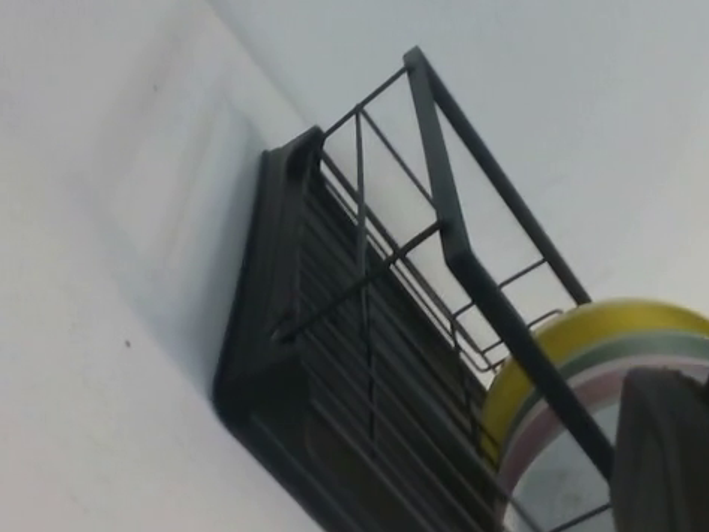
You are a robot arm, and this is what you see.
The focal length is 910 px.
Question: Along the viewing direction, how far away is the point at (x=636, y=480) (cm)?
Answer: It's 10.8 cm away.

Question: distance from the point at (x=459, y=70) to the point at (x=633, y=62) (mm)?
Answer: They're about 143 mm apart.

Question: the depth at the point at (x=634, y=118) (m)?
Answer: Maybe 0.775 m.

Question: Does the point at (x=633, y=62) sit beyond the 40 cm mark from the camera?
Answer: yes

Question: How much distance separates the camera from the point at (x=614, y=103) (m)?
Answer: Maybe 0.771 m.

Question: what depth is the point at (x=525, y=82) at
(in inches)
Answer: Depth: 30.2 in.

